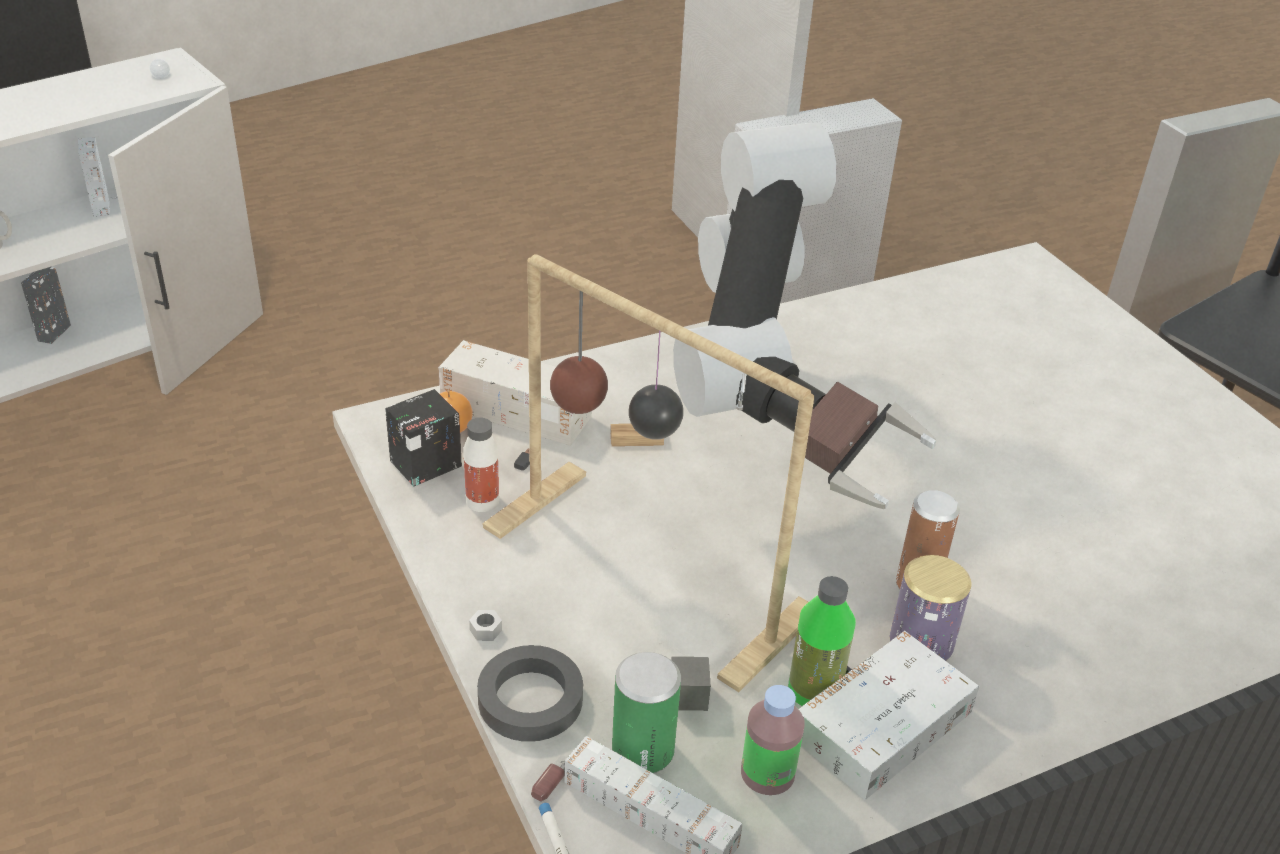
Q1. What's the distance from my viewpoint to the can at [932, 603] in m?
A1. 1.47 metres.

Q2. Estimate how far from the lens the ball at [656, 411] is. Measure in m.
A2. 1.45 metres.

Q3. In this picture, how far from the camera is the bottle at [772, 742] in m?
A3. 1.34 metres.

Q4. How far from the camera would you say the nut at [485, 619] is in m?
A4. 1.55 metres.

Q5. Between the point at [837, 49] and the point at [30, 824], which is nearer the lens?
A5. The point at [30, 824].

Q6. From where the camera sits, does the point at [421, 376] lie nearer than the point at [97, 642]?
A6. Nope.

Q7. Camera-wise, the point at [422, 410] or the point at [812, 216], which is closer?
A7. The point at [422, 410].

